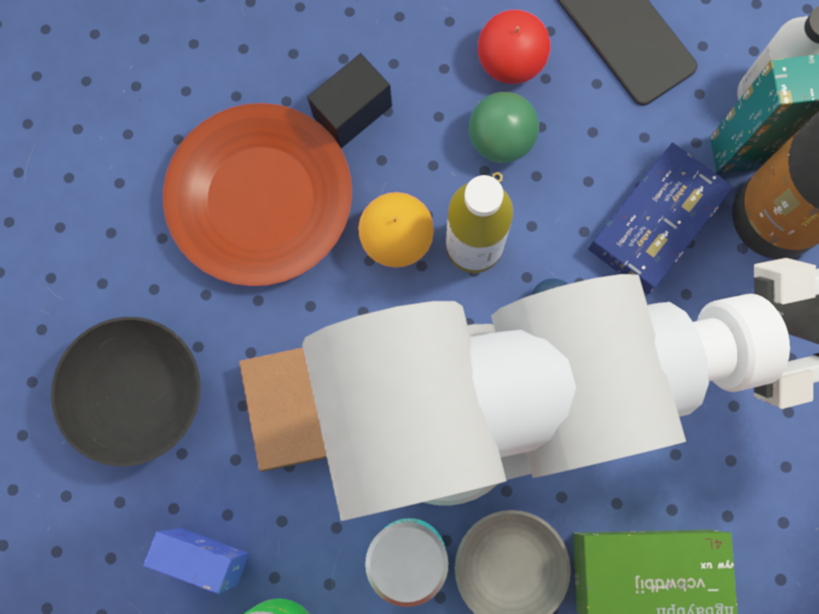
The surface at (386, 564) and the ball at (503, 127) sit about 40.4 centimetres from each other.
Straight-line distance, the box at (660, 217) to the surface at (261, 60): 42.2 centimetres.
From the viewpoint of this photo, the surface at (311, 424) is 92.3 centimetres away.
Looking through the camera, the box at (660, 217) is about 94.4 centimetres away.
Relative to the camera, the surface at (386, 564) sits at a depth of 80.6 centimetres.
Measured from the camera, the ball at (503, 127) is 93.0 centimetres away.
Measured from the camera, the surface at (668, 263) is 93.6 centimetres away.
